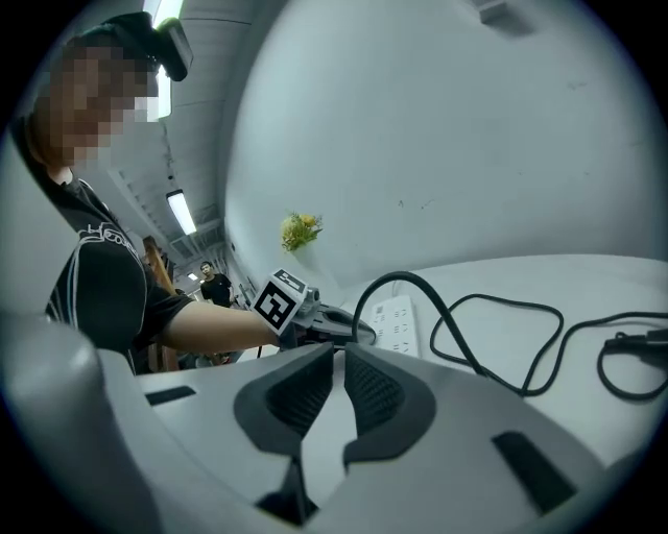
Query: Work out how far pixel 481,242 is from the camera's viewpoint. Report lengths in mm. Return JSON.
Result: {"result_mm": 321}
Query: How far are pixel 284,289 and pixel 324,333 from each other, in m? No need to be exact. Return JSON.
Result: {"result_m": 0.09}
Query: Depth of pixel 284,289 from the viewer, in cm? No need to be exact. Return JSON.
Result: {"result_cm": 21}
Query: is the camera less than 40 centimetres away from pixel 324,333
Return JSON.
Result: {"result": true}
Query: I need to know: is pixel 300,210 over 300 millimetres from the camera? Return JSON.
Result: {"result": true}
